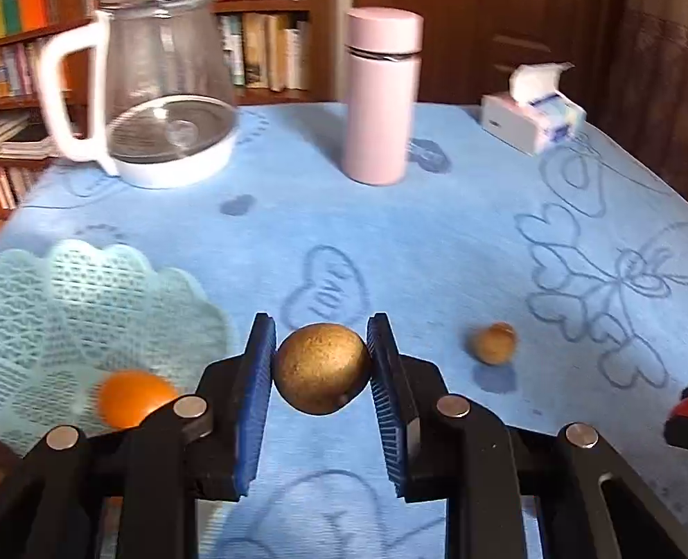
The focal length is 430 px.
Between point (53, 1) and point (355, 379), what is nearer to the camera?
point (355, 379)

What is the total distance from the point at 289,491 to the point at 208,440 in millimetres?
140

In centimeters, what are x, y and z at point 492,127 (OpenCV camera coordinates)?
(19.4, -18.8, 49.7)

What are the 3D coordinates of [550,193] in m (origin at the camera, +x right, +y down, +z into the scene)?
(0.217, -0.083, 0.402)

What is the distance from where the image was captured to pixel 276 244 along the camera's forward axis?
0.325 metres

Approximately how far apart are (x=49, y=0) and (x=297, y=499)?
5.232 ft

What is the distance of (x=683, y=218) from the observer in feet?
1.263

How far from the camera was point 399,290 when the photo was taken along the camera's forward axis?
301 millimetres

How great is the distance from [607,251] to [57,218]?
50.4cm

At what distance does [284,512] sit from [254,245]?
200 millimetres

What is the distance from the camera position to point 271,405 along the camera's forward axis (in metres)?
0.230

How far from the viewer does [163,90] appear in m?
0.330

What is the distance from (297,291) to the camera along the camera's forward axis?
0.964 feet

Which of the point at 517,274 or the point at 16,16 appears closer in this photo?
the point at 517,274

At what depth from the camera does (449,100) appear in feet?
3.855

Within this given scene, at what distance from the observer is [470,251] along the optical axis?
13.19 inches

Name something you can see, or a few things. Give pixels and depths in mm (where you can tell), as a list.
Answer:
- pink flask (382, 96): 342 mm
- round brown fruit (321, 368): 109 mm
- orange fruit (131, 397): 186 mm
- glass kettle (155, 100)
- tissue box (534, 117): 443 mm

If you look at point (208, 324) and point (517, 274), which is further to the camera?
point (517, 274)
